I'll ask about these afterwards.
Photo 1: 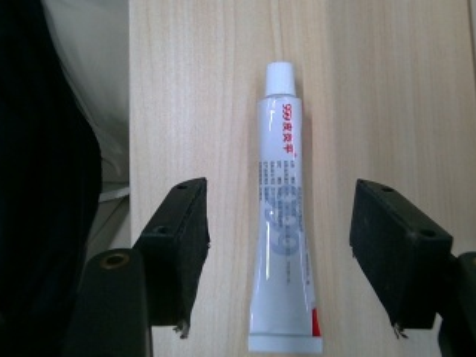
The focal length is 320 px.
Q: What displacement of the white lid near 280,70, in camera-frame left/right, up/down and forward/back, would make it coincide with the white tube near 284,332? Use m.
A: 0.002 meters to the right; 0.122 meters down; 0.000 meters back
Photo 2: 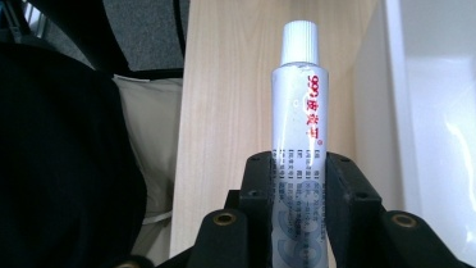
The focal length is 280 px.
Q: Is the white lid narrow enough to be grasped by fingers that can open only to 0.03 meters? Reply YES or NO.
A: YES
